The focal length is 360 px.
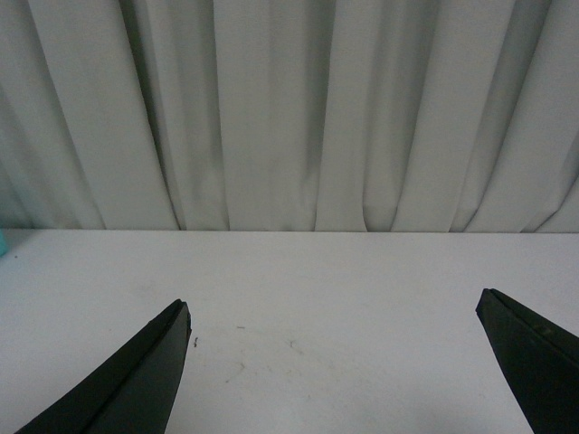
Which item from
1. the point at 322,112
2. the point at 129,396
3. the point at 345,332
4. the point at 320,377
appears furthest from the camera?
the point at 322,112

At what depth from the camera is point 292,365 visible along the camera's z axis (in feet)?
1.287

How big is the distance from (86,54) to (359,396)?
0.517m

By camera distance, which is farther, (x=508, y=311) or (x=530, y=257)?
(x=530, y=257)

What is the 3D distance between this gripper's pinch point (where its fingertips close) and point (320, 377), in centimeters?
31.3

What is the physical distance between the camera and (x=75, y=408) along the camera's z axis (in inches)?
2.58

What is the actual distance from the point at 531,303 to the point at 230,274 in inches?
16.33

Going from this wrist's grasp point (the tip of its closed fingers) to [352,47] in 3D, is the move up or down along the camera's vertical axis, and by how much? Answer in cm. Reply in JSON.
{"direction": "up", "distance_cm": 23.5}

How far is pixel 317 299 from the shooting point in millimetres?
483

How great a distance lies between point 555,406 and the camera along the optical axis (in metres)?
0.073

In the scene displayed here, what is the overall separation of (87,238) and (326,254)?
1.344 feet

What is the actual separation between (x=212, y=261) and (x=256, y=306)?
125 mm

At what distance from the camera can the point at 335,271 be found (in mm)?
534

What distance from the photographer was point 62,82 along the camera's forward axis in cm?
47.4

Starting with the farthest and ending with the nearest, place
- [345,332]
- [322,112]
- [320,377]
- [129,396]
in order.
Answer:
[322,112], [345,332], [320,377], [129,396]

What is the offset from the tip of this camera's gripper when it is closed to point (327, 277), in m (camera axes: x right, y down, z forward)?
(0.046, 0.059, 0.424)

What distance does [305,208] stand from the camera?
1.960ft

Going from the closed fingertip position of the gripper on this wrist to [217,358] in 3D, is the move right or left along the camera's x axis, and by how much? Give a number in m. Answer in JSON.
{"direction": "left", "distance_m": 0.089}

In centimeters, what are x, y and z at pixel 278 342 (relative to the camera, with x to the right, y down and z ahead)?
(-1.4, 14.1, 42.0)

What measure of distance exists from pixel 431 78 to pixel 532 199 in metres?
0.270

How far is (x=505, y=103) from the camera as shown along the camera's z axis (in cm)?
48.3

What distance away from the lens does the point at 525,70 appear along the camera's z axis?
460 millimetres

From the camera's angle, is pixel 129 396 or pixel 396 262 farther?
pixel 396 262

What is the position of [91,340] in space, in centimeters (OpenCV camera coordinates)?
(-23.6, 14.2, 42.6)

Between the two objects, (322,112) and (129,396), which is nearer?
(129,396)

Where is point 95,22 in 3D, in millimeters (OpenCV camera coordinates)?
(-235, -242, 432)

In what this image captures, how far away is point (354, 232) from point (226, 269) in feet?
0.752
